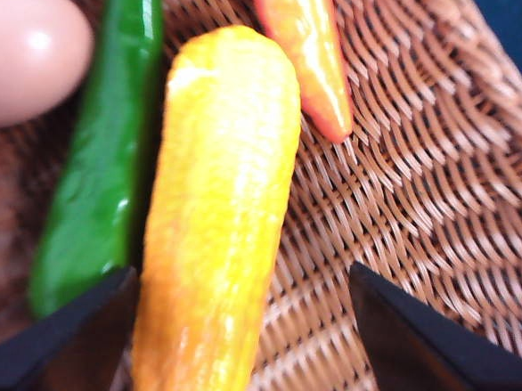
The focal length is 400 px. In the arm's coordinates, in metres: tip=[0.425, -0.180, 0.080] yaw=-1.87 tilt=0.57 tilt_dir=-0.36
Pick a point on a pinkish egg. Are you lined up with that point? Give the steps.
Pinkish egg: at (16, 52)
Spot straight below the gripper: (247, 274)
Offset right in the image ≈ -0.076 m
Offset up in the image ≈ 0.074 m
Image right, in the arm's axes = (cos(yaw), sin(yaw)) = (cos(-1.87), sin(-1.87)) = (-0.295, -0.956)
Image up, in the arm's axes = (-sin(yaw), cos(yaw)) = (0.956, -0.295)
Move = offset right × image right + offset up × image up = -0.076 × (-0.295, -0.956) + 0.074 × (0.956, -0.295) = (0.093, 0.051) m
Target = tip + move = (0.425, -0.180) + (0.093, 0.051) = (0.518, -0.129) m
Distance to move = √(0.093² + 0.051²) = 0.106 m
Lined up (within 0.02 m)? 0.106 ≥ 0.02, so no
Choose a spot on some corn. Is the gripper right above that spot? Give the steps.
Corn: at (221, 204)
Spot straight below the gripper: (247, 274)
Offset right in the image ≈ -0.008 m
Offset up in the image ≈ 0.020 m
Image right, in the arm's axes = (cos(yaw), sin(yaw)) = (cos(-1.87), sin(-1.87)) = (-0.295, -0.956)
Image up, in the arm's axes = (-sin(yaw), cos(yaw)) = (0.956, -0.295)
Move = offset right × image right + offset up × image up = -0.008 × (-0.295, -0.956) + 0.020 × (0.956, -0.295) = (0.021, 0.002) m
Target = tip + move = (0.425, -0.180) + (0.021, 0.002) = (0.446, -0.178) m
Distance to move = √(0.021² + 0.002²) = 0.021 m
Lined up (within 0.02 m)? 0.021 ≥ 0.02, so no
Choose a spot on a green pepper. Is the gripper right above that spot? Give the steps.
Green pepper: at (104, 159)
Spot straight below the gripper: (247, 274)
Offset right in the image ≈ -0.046 m
Offset up in the image ≈ 0.037 m
Image right, in the arm's axes = (cos(yaw), sin(yaw)) = (cos(-1.87), sin(-1.87)) = (-0.295, -0.956)
Image up, in the arm's axes = (-sin(yaw), cos(yaw)) = (0.956, -0.295)
Move = offset right × image right + offset up × image up = -0.046 × (-0.295, -0.956) + 0.037 × (0.956, -0.295) = (0.049, 0.033) m
Target = tip + move = (0.425, -0.180) + (0.049, 0.033) = (0.474, -0.147) m
Distance to move = √(0.049² + 0.033²) = 0.059 m
Lined up (within 0.02 m)? 0.059 ≥ 0.02, so no
